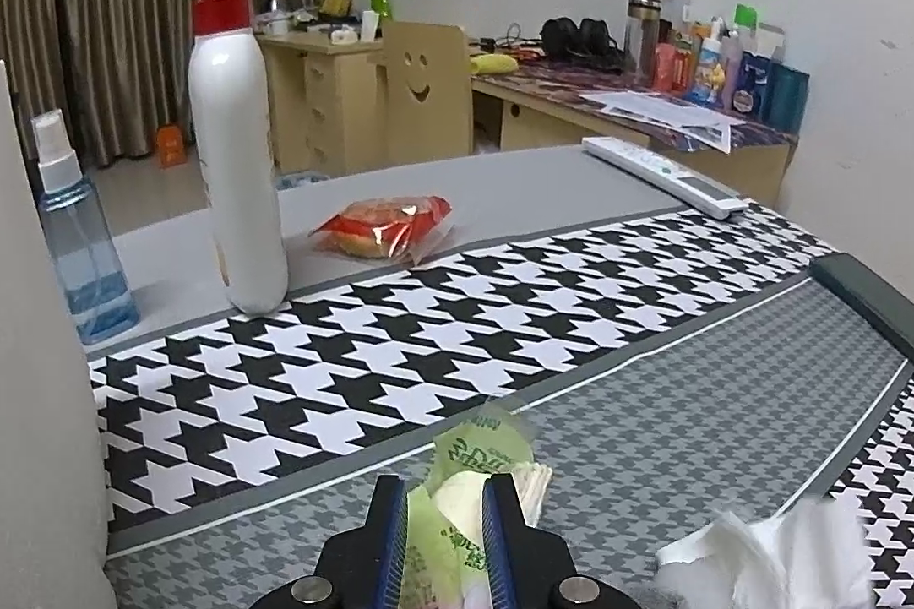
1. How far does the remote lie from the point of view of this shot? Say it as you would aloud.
forty-two centimetres
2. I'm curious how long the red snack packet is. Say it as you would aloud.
nine centimetres
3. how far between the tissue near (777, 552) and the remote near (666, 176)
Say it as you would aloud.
thirty-nine centimetres
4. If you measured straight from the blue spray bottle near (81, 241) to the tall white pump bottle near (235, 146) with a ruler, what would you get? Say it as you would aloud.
ten centimetres
